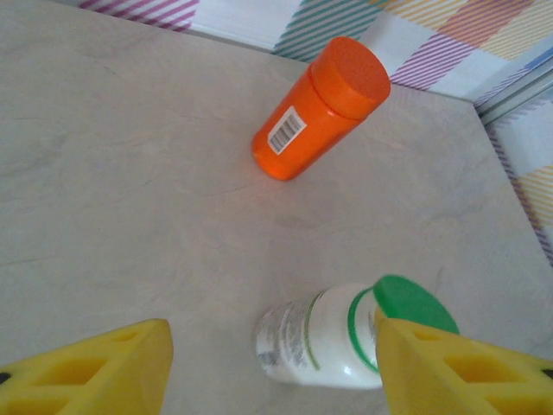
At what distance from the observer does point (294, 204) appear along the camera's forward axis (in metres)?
0.285

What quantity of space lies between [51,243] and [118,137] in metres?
0.083

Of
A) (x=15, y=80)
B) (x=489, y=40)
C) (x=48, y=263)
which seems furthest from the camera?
(x=489, y=40)

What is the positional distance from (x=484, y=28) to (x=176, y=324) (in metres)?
0.462

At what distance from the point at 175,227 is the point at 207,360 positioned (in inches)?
3.41

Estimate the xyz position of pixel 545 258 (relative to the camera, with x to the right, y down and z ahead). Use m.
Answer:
(0.380, 0.070, 0.465)

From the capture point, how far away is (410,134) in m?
0.418

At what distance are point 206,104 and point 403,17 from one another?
23.4 cm

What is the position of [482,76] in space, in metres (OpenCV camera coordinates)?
(0.309, -0.193, 0.491)

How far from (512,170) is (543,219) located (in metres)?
0.090

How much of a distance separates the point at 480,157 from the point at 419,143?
13.8 cm

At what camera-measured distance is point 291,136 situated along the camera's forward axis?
24.1cm

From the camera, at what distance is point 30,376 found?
6.3 cm

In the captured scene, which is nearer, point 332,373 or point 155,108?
point 332,373

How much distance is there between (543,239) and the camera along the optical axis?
1.710 ft

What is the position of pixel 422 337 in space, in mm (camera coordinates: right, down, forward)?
(34, 29, 76)

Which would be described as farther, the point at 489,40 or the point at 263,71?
the point at 489,40

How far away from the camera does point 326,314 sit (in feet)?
0.540

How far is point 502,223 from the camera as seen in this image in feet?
1.457

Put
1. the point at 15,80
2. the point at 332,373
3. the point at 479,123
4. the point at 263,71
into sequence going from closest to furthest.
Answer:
the point at 332,373, the point at 15,80, the point at 263,71, the point at 479,123

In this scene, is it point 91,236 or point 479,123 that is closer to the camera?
point 91,236

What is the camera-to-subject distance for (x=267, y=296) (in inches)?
9.46

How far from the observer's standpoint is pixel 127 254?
0.677ft
